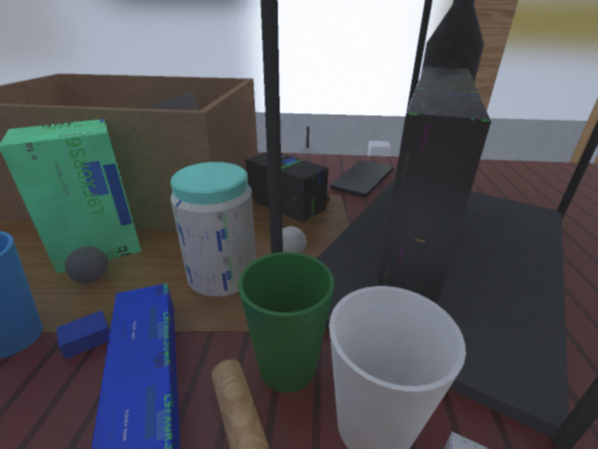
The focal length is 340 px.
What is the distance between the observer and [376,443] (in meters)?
0.222

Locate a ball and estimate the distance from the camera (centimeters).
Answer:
[293, 240], 42.3 centimeters

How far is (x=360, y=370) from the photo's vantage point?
188 mm

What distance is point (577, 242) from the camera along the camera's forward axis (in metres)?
0.484

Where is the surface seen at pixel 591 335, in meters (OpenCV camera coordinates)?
(0.292, 0.110, 0.343)

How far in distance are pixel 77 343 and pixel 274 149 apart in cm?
25.1

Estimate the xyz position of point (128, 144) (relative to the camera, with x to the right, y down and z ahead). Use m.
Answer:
(-0.216, -0.101, 0.436)

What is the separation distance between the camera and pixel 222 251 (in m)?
0.348

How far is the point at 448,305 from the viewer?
356 mm

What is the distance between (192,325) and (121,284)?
11.5 cm

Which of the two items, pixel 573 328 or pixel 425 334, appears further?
pixel 573 328

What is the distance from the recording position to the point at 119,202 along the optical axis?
0.412 metres

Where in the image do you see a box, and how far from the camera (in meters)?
[71, 188], 0.380 meters

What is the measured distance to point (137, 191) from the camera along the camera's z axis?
47.0 cm

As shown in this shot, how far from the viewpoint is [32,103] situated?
1.952ft

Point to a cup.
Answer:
(286,332)

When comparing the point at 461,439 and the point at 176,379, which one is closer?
the point at 461,439

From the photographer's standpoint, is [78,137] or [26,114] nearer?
[78,137]

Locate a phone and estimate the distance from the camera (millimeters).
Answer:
(362, 178), 649 millimeters

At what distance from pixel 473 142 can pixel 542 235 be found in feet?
1.047

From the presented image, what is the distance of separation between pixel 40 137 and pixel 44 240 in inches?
4.59
